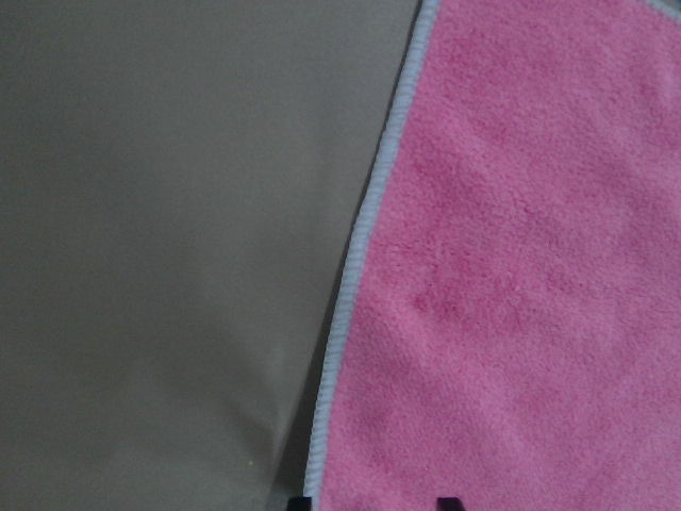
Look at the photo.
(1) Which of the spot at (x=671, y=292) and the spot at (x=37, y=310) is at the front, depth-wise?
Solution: The spot at (x=37, y=310).
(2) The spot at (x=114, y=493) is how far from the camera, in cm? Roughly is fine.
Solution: 16 cm.
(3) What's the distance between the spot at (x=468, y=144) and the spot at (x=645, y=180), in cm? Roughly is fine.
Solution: 8 cm.
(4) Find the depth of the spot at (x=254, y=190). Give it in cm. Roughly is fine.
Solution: 16 cm.
